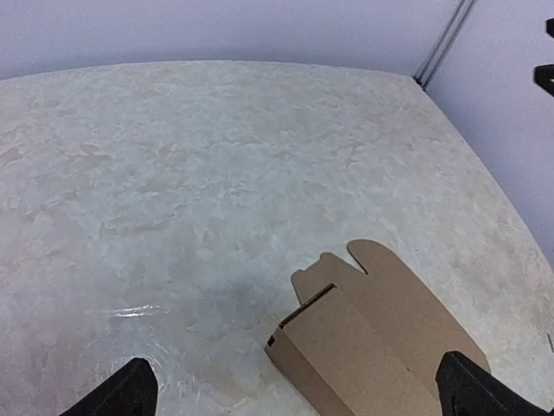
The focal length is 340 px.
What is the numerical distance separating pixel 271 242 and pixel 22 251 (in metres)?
0.27

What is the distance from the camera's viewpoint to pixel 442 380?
0.09m

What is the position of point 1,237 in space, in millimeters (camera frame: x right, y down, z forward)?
(-292, 31, 278)

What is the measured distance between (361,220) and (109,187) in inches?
11.72

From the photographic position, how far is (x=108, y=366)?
0.802 ft

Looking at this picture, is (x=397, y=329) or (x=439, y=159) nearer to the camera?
(x=397, y=329)

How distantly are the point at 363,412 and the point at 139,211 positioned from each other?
0.929 feet

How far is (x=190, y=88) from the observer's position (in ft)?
1.60

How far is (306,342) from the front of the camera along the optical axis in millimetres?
222

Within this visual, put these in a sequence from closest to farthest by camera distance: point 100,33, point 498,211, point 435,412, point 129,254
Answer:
point 435,412, point 129,254, point 100,33, point 498,211

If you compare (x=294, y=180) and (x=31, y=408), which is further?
(x=294, y=180)

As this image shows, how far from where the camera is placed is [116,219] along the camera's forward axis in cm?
33.1

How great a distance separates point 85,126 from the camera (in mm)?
394

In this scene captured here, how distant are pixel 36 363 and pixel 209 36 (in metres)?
0.53

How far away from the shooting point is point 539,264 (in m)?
0.45

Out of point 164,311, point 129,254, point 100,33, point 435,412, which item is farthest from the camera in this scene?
point 100,33

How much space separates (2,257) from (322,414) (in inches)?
13.48

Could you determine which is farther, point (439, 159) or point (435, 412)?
point (439, 159)

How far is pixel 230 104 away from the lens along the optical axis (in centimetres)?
48.5

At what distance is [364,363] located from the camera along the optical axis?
215mm

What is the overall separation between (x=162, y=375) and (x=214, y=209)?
0.18 m

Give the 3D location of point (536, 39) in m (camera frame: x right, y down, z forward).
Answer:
(0.498, -0.330, 0.469)

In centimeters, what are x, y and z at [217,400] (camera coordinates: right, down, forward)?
(-5.1, 16.0, 25.2)
